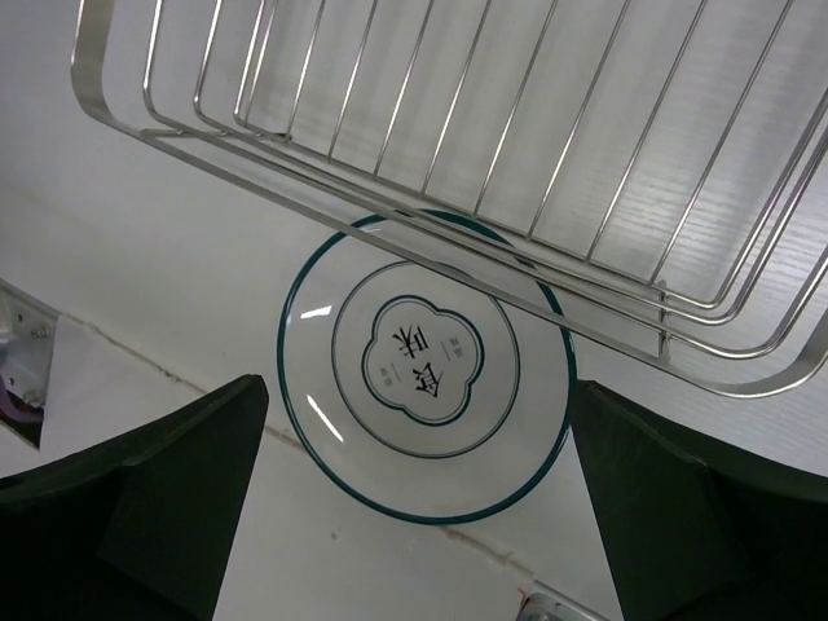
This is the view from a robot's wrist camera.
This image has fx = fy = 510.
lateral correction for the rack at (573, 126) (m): right 0.08
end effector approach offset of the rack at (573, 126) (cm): 15
